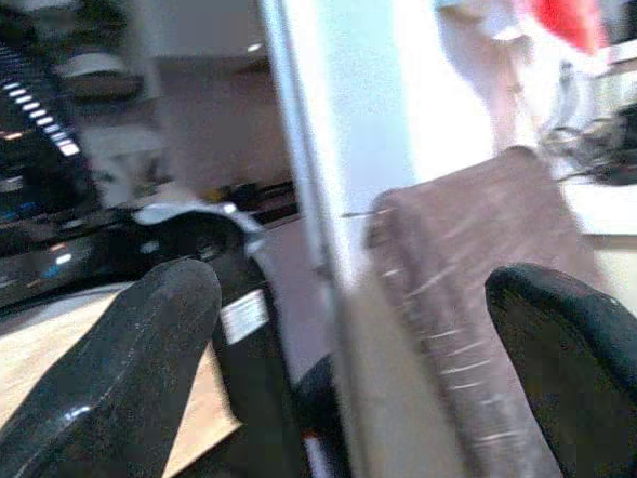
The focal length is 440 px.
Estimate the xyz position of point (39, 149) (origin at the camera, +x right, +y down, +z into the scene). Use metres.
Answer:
(-0.485, -0.155, 0.762)

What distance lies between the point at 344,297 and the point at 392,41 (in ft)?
1.164

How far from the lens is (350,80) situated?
56.3 centimetres

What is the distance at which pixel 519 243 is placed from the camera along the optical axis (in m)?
0.477

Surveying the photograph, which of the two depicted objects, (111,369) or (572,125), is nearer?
(111,369)

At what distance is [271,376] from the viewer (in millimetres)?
691

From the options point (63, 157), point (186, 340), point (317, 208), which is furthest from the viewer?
point (63, 157)

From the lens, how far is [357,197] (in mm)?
610

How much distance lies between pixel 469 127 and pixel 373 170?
14.1cm

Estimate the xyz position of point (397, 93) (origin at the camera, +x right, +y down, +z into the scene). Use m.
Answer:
(0.094, -0.173, 0.520)

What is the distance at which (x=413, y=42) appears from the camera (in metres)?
0.502

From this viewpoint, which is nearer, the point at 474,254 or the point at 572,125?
the point at 474,254

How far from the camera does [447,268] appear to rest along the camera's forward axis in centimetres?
38.0

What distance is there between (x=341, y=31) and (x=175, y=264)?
21.19 inches

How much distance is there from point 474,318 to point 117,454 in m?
0.351

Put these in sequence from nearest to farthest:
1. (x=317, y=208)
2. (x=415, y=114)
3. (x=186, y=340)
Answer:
(x=186, y=340) → (x=415, y=114) → (x=317, y=208)

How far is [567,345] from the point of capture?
0.073 m

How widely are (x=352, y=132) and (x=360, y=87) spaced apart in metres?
0.060

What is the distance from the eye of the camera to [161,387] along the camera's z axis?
7.3cm

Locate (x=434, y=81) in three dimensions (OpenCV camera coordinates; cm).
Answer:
(14.0, -19.0, 53.0)

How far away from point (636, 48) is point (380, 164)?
0.593 meters

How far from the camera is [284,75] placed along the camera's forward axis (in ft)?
2.040

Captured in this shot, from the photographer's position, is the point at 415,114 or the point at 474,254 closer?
the point at 474,254
